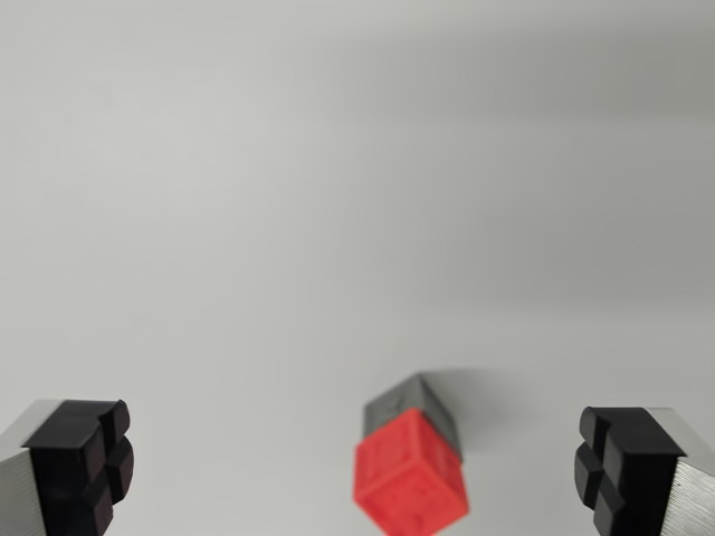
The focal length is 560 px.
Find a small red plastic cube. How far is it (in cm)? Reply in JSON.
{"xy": [410, 472], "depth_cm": 35.1}
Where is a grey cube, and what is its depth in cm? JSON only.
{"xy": [394, 407], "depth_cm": 42.6}
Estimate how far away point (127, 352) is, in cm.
44.8
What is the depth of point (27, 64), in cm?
38.1
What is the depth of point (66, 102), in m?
0.388
